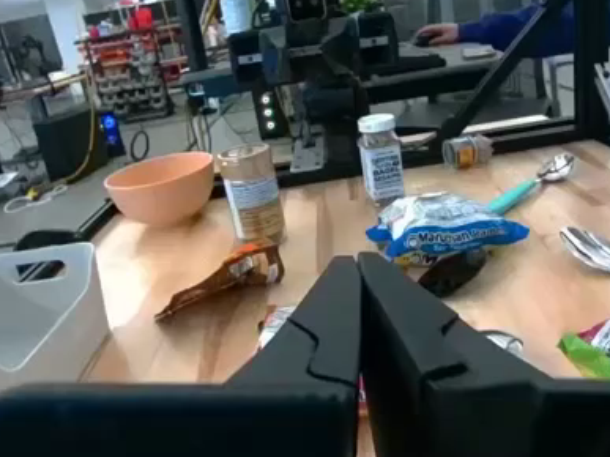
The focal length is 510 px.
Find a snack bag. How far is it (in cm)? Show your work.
Location: (437, 226)
Opposite edges: (367, 234), (498, 216)
Size in the image = √((498 − 367)² + (234 − 216)²) = 132 px
Actual size ≈ 12.3 cm
Distance from the camera = focal length × actual size / size in the image = 510 × 12.3 / 132 = 47.5 cm
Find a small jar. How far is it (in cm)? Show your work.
Location: (377, 142)
Opposite edges: (361, 162), (401, 156)
Size in the image = √((401 − 361)² + (162 − 156)²) = 40 px
Actual size ≈ 5.0 cm
Distance from the camera = focal length × actual size / size in the image = 510 × 5.0 / 40 = 63.8 cm
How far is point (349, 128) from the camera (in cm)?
75.9
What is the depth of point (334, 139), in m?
0.759
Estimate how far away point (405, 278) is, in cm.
9.1
